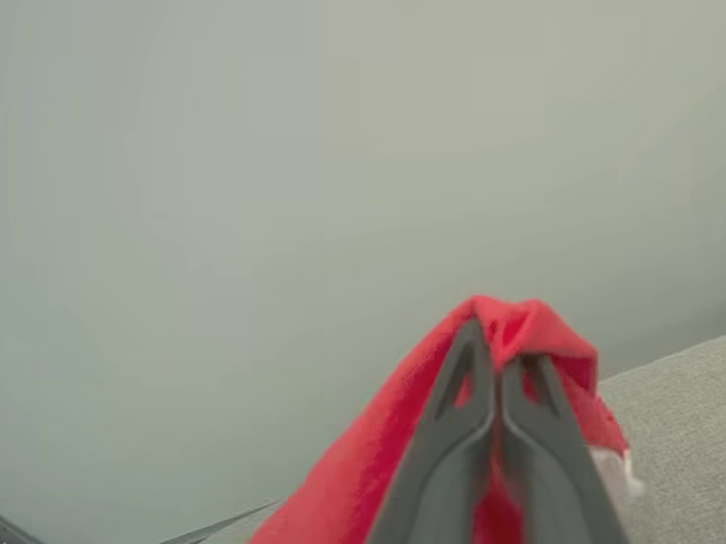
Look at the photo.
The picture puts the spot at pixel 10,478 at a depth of 69.4 cm.
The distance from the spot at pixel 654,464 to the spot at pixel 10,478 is 71.1 cm.
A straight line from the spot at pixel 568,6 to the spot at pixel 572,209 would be 18.0 cm long.
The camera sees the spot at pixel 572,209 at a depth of 52.1 cm.
